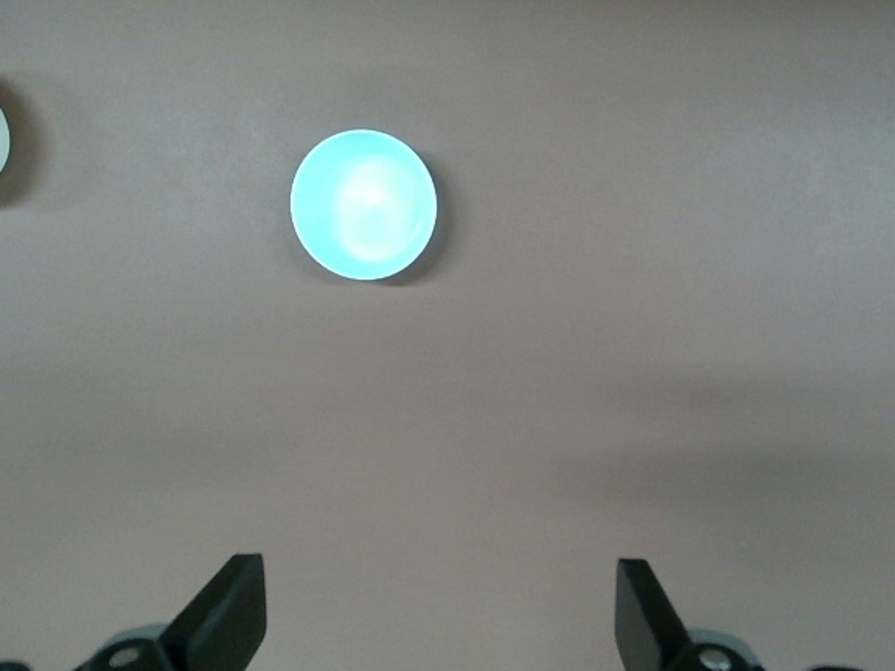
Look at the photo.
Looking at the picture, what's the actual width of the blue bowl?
0.123 m
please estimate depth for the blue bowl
0.526 m
